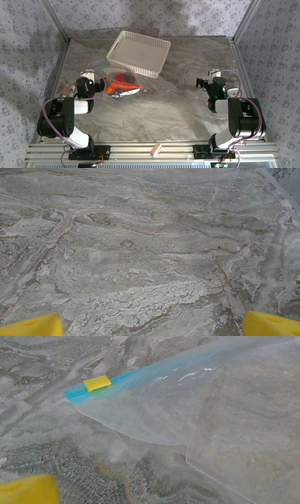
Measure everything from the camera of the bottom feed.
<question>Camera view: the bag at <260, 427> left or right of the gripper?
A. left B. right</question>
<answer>B</answer>
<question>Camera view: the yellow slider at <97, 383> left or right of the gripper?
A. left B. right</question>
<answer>A</answer>
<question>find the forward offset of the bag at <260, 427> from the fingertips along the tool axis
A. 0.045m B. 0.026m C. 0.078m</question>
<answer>C</answer>
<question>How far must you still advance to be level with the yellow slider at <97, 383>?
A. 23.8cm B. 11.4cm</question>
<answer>B</answer>
